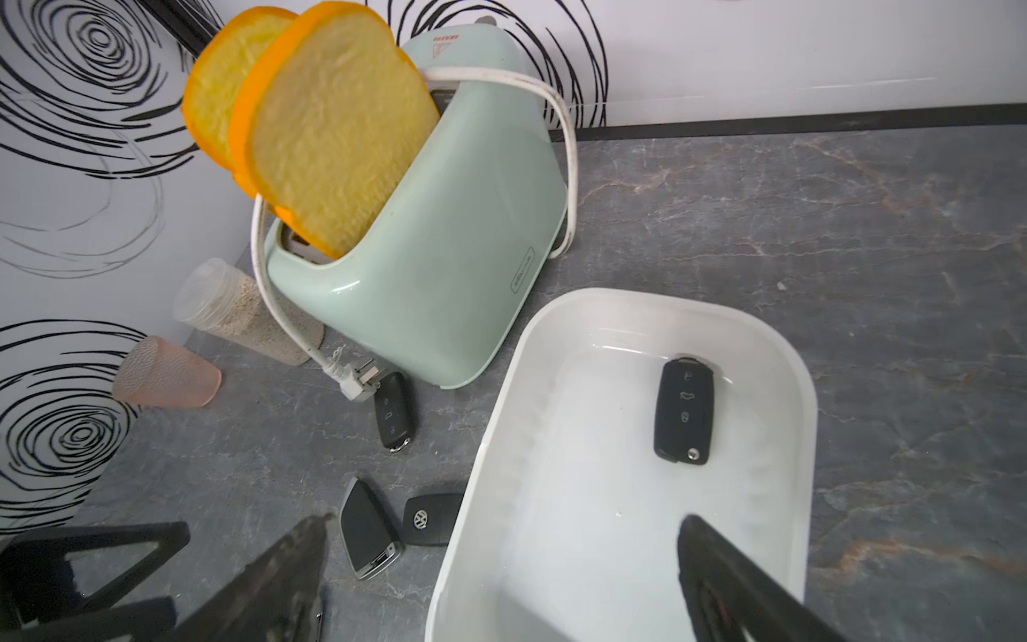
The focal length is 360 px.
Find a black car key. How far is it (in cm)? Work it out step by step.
Pixel: (682, 431)
Endpoints: (679, 461), (690, 358)
Apparent size = sqrt((690 - 679)**2 + (461 - 358)**2) = 104 px
True size ~ 6.6 cm
Distance = focal length * true size / apparent size = 360 * 6.6 / 104 = 22.8 cm
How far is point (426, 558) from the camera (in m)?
0.282
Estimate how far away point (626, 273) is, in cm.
31.5
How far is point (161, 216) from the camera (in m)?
0.551
